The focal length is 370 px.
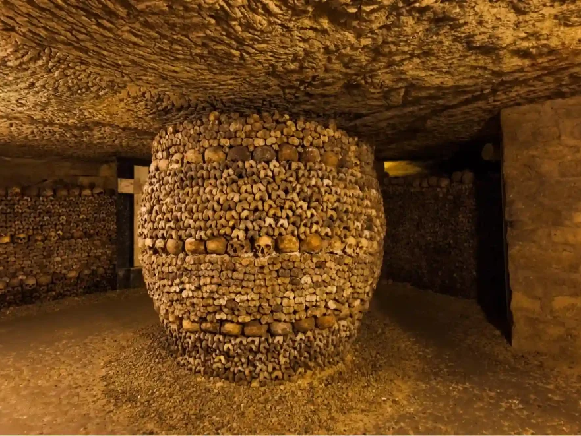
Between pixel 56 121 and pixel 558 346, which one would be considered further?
pixel 56 121

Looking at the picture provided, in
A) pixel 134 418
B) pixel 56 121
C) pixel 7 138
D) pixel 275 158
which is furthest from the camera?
pixel 7 138

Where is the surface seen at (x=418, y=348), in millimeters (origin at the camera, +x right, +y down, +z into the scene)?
(1031, 1051, 2913)

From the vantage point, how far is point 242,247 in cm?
241

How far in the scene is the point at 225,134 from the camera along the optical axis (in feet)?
8.31

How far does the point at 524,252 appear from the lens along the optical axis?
2776 millimetres

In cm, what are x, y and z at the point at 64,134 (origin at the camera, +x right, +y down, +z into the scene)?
(-221, -82, 365)

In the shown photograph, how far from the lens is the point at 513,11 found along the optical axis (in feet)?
4.99

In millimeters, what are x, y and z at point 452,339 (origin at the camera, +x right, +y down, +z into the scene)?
(1388, 1037, 3085)

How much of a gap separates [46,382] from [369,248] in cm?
246

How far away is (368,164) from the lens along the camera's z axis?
2.97 meters

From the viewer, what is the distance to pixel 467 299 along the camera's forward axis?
13.6 ft

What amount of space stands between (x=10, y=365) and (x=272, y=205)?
2385 mm

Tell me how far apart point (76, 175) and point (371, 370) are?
506 centimetres

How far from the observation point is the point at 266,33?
164 cm

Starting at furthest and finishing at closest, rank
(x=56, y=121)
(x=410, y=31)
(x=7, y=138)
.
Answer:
(x=7, y=138) > (x=56, y=121) > (x=410, y=31)

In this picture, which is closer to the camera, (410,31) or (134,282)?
(410,31)

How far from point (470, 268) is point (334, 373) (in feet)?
8.12

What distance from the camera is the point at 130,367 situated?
2.69m

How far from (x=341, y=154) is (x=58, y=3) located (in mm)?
1854

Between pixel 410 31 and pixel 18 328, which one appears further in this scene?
pixel 18 328

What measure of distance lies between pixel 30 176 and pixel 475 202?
585 centimetres

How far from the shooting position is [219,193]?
2.45 meters
